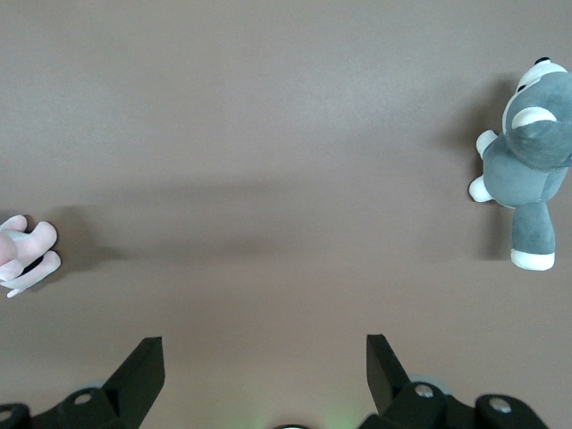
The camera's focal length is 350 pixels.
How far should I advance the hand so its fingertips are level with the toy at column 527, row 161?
11.2 in
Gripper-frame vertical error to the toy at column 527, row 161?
3.8 in up
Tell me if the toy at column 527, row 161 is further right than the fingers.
Yes
